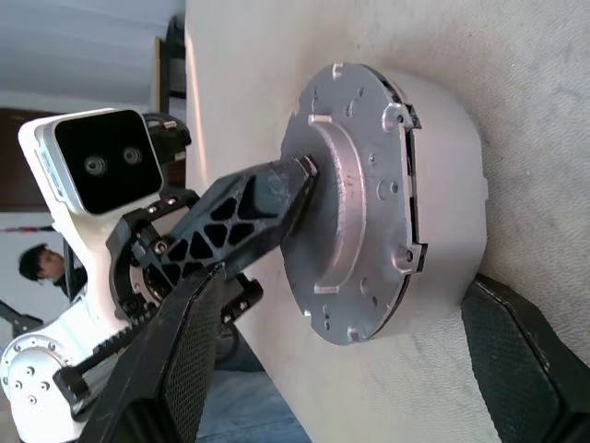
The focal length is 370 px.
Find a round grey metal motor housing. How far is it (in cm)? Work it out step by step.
Position in the image: (385, 246)
Edges: (384, 71), (384, 332)
Apparent size = 332 - 71 = 261 px
Physical size ~ 6.9 cm
Depth = focal length * physical size / apparent size = 370 * 6.9 / 261 = 9.8 cm
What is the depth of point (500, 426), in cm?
7.7
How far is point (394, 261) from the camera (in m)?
0.088
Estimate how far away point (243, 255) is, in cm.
12.1
